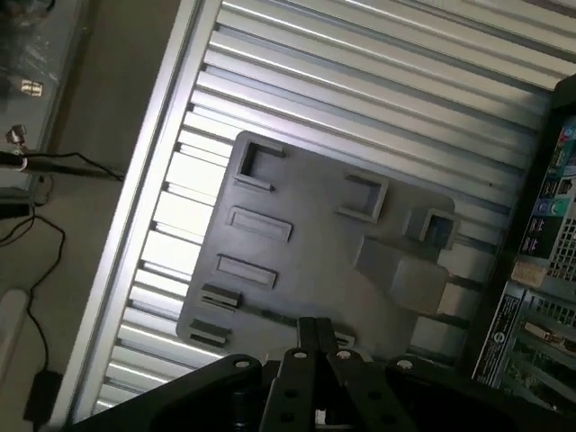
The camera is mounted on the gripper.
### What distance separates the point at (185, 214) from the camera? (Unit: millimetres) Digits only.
341

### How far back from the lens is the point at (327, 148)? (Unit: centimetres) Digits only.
34.1

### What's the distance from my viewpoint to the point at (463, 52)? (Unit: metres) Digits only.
0.338

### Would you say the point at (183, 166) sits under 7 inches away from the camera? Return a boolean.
false

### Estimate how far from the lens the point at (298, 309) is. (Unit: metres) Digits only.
0.335

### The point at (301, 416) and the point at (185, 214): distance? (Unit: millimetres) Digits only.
289

